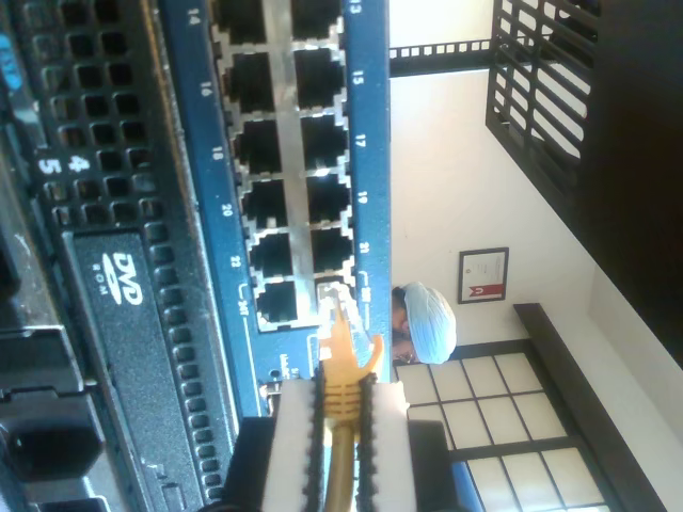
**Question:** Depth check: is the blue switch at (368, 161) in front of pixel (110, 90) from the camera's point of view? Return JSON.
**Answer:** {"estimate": false}

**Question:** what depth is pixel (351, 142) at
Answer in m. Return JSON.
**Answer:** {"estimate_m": 0.14}

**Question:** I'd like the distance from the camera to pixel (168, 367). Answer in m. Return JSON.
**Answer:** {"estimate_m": 0.16}

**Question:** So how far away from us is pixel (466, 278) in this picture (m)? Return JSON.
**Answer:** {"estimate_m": 4.26}

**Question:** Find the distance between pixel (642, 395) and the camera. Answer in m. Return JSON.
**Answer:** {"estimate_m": 4.00}

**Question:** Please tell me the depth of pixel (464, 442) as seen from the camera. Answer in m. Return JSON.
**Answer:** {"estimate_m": 4.00}

